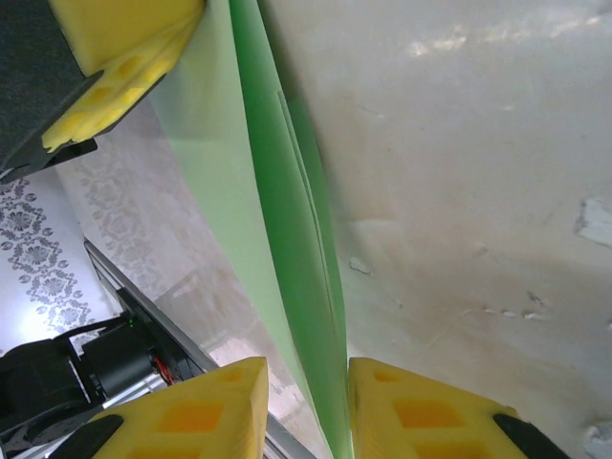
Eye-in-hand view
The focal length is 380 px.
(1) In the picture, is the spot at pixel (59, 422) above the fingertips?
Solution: No
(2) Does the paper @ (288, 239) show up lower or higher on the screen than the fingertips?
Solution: Higher
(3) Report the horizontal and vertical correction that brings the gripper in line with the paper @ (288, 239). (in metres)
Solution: Left: 0.005 meters, then up: 0.030 meters
